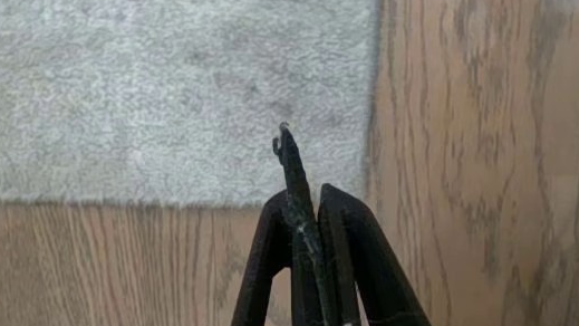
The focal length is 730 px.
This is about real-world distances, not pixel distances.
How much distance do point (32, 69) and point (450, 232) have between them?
295 mm

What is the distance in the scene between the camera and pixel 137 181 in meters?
0.470

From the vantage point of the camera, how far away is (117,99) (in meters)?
0.458

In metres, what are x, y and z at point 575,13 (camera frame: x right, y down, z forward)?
(0.172, -0.089, 0.461)

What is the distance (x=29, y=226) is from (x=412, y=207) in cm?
26.6

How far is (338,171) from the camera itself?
47.1 centimetres

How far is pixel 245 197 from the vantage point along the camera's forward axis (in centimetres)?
46.8

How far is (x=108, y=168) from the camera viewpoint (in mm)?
469

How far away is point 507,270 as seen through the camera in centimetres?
51.3

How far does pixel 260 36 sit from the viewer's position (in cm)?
44.4

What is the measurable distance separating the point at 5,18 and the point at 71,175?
0.343 feet

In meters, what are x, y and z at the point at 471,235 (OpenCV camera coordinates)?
(0.124, 0.051, 0.504)

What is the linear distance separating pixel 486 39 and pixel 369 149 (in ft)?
0.320

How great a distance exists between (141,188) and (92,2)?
11.7 cm

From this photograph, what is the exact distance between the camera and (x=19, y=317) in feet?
1.711

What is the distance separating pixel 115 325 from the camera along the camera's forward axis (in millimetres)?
524

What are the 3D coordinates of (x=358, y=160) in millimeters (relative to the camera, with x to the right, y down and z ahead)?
(44, 0, 475)

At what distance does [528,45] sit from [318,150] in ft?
0.473
